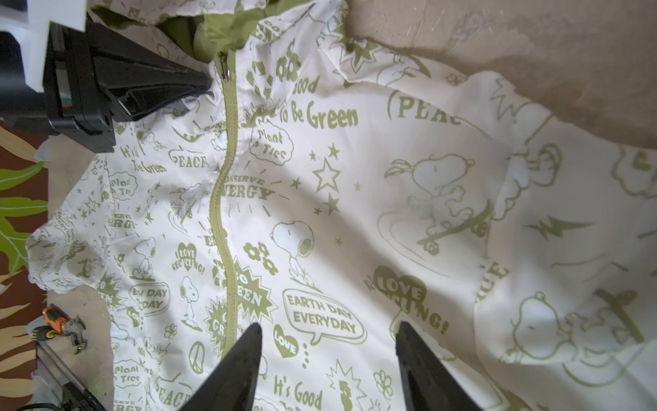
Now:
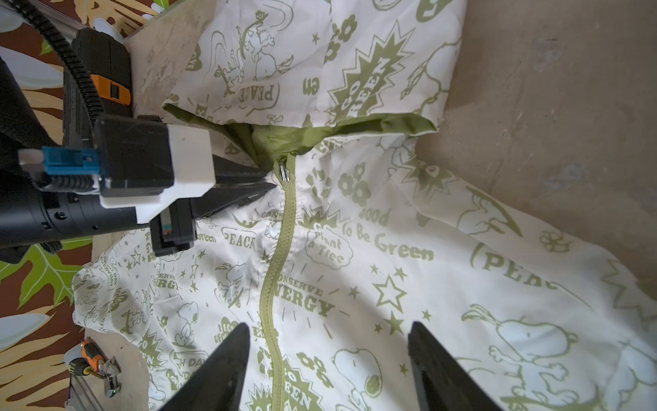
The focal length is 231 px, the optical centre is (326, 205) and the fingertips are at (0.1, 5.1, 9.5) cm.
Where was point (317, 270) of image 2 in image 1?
[260, 165]
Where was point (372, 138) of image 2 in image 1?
[302, 10]
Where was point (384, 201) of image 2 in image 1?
[312, 69]
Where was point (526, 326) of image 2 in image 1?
[434, 161]
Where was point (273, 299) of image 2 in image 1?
[221, 200]
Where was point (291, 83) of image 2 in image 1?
out of view
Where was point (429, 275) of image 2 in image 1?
[357, 141]
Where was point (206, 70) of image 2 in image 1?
out of view
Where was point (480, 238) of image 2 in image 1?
[395, 85]
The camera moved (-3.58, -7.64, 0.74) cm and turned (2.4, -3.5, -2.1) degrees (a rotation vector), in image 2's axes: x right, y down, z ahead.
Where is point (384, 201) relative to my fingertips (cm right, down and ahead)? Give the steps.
In image 1: (312, 69)
Lens distortion: small, but non-square pixels can throw off triangulation
Depth ≈ 15.9 cm
Right of the camera = (x - centre x) * depth / focal length = (384 - 326) * 15.9 / 231 = 4.0 cm
Down from the camera = (y - centre y) * depth / focal length = (201 - 205) * 15.9 / 231 = -0.3 cm
Offset = (right, down, depth) - fingertips = (4.0, -0.3, 15.9) - (0.1, 5.1, 9.5) = (3.9, -5.4, 6.4) cm
Would the fingertips close on that exact spot? no
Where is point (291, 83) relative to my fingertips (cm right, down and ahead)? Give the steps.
In image 1: out of view, so can't triangulate
Depth ≈ 18.2 cm
Right of the camera ≈ -2.8 cm
Down from the camera ≈ -9.0 cm
Offset = (right, down, depth) - fingertips = (-2.8, -9.0, 18.2) - (0.1, 5.1, 9.5) = (-2.9, -14.1, 8.7) cm
Would the fingertips close on that exact spot? no
